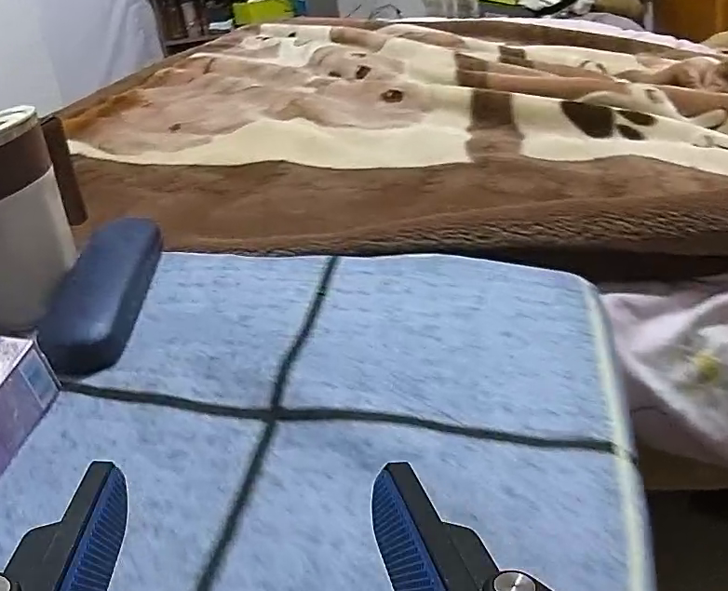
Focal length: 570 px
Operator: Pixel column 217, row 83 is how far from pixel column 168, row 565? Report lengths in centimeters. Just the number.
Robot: 96.3
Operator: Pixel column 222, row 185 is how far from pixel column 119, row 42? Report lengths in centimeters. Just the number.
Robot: 176.2
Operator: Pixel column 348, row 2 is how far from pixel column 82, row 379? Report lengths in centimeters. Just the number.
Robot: 248.4
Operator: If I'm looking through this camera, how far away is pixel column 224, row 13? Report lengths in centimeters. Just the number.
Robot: 217.9
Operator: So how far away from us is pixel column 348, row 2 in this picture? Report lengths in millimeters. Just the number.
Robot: 2356
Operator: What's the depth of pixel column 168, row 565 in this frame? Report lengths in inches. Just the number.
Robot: 7.6
